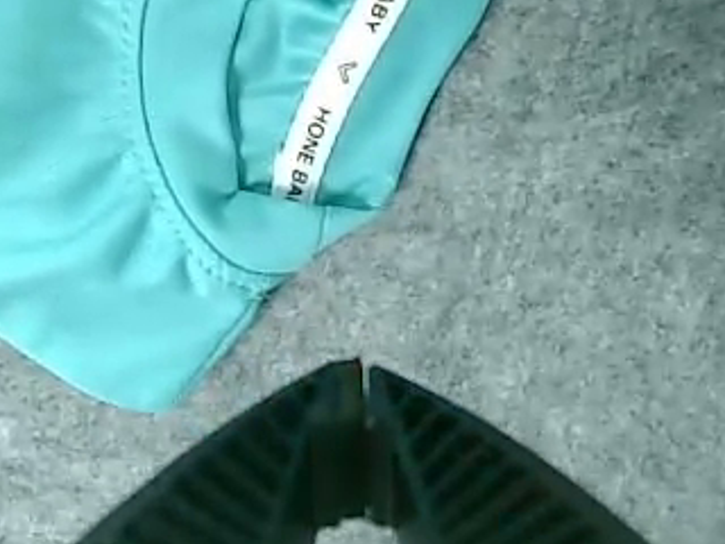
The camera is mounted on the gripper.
**Quick one: depth of the surface at (306,316)?**
24.5 centimeters.

**I want to know how far the surface at (123,28) is from the camera.**
21.3 centimeters.

**How far are the surface at (306,316) and the surface at (508,370) from each other?**
4.9 centimeters.

